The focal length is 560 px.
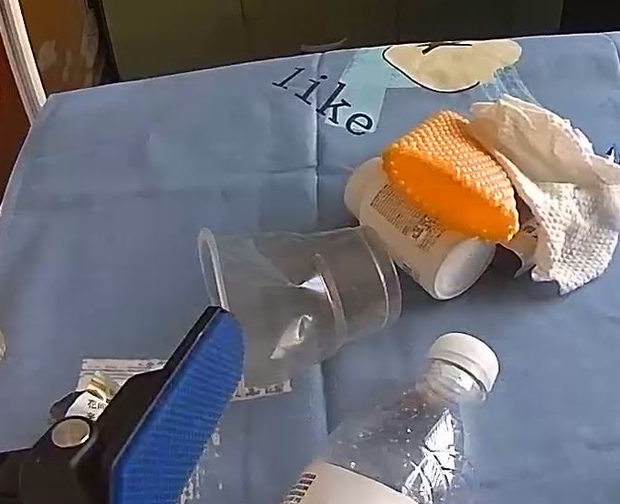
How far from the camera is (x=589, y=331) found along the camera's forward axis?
0.26 meters

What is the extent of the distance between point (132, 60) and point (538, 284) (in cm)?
148.8

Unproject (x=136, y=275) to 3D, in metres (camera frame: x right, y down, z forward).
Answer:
(-0.105, 0.017, 0.330)

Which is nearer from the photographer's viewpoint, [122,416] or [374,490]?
[122,416]

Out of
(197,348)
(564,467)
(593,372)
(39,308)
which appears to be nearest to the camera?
(197,348)

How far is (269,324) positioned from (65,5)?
1203 mm

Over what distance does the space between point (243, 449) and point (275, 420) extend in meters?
0.02

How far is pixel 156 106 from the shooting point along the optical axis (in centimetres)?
42.9

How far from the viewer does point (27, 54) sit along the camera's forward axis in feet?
2.79

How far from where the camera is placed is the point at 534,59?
42.3 cm

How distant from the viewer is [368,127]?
15.78 inches

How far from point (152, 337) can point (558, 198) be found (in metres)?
0.23

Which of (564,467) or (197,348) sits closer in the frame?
(197,348)

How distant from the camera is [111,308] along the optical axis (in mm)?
314

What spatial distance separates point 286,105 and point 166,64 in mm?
1269

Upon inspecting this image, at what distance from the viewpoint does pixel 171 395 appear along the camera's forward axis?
9.4cm

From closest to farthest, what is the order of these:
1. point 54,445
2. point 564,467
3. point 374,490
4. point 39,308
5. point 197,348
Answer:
point 54,445 → point 197,348 → point 374,490 → point 564,467 → point 39,308

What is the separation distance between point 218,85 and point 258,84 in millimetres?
36

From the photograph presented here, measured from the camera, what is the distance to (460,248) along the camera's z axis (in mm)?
265

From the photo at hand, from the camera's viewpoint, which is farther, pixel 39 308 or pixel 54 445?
pixel 39 308

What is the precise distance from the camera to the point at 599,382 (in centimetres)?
24.3

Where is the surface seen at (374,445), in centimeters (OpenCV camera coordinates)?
(2.0, 7.0, 19.6)

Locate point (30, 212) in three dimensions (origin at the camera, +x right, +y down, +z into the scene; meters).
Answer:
(-0.204, -0.020, 0.371)
